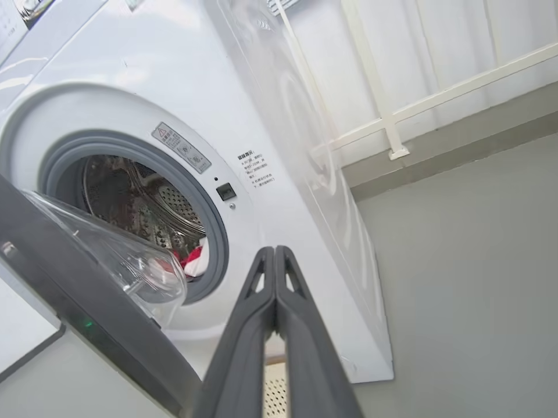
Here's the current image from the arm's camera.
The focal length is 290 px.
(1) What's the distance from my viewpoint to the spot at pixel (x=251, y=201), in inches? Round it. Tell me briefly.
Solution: Relative to the camera, the spot at pixel (x=251, y=201) sits at a depth of 15in.
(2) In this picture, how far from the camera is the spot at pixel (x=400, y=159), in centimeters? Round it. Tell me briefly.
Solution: The z-distance from the camera to the spot at pixel (x=400, y=159) is 120cm.
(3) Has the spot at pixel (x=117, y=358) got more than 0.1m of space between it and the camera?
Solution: Yes.
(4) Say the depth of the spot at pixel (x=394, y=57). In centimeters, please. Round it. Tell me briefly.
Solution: Measured from the camera, the spot at pixel (x=394, y=57) is 112cm away.
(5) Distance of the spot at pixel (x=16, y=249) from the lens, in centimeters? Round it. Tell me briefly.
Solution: The z-distance from the camera to the spot at pixel (x=16, y=249) is 18cm.
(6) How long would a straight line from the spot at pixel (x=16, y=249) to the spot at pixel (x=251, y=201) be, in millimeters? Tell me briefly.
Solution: From the spot at pixel (x=16, y=249) to the spot at pixel (x=251, y=201) it is 243mm.
